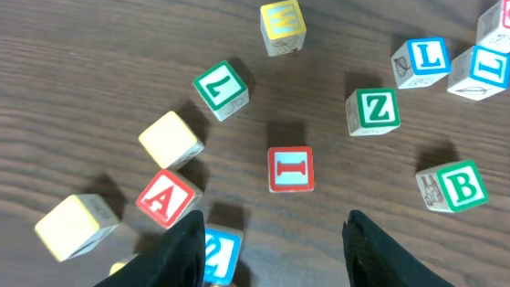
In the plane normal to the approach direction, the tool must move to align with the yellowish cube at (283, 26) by 0.9 centimeters right and 3.8 centimeters up.
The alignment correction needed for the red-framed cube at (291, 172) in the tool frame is 1.4 centimeters right and 4.7 centimeters down.
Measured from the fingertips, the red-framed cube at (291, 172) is 10.9 centimeters away.
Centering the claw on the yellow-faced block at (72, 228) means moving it 12.9 centimeters left and 7.3 centimeters down.
